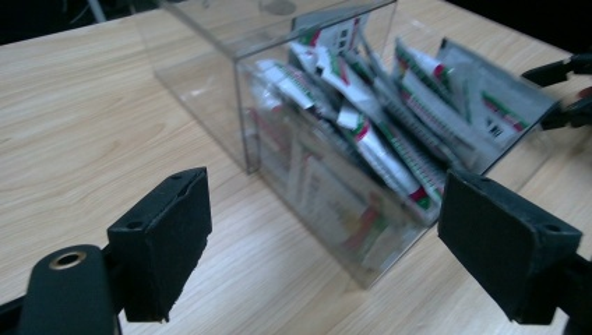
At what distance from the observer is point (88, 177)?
0.249 meters

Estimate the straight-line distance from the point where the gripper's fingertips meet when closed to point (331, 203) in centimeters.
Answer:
6.8

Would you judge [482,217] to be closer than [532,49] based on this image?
Yes

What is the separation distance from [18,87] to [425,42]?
39.8 centimetres

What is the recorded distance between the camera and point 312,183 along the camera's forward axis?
0.189 meters

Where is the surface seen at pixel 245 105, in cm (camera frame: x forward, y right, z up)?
(19.9, -3.4, 4.1)

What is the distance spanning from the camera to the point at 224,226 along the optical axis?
22.8cm

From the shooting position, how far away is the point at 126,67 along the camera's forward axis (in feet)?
1.140

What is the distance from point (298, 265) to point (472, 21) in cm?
48.2

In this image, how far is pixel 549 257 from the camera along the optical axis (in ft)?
0.199

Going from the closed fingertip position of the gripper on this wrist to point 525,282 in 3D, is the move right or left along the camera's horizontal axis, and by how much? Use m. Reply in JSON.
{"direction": "right", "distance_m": 0.039}

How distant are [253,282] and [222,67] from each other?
14.2 centimetres

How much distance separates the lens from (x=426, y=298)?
0.202 m

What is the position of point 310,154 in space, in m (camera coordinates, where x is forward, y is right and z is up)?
(0.174, 0.008, 0.008)

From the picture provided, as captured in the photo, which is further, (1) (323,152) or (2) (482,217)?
(1) (323,152)

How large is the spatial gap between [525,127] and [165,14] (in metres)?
0.257

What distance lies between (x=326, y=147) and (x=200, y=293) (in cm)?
12.8

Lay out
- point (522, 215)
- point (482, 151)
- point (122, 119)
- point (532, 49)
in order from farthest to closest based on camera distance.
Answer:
point (532, 49), point (122, 119), point (482, 151), point (522, 215)

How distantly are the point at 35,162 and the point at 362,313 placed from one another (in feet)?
0.947

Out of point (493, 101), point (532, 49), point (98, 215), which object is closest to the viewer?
point (493, 101)

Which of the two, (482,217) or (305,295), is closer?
(482,217)

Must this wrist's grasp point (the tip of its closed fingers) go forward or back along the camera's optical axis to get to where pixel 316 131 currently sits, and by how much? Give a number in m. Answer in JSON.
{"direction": "forward", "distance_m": 0.042}

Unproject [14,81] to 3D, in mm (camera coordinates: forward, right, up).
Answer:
(319, -298, 91)

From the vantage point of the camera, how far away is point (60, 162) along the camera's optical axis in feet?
0.844

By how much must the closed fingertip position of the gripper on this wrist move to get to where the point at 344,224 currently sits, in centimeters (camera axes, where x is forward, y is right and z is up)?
(6.5, 1.9, -2.6)

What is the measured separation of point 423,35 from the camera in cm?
23.2

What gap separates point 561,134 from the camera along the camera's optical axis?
311mm
